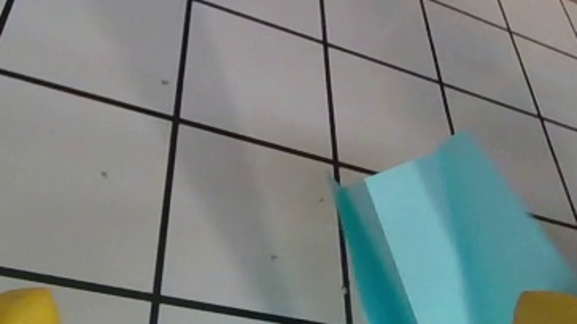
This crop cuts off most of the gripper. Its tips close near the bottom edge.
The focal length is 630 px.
[INFO] the plane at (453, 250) left-right relation to gripper: right
[INFO] gripper advance to level with the plane: 5 inches
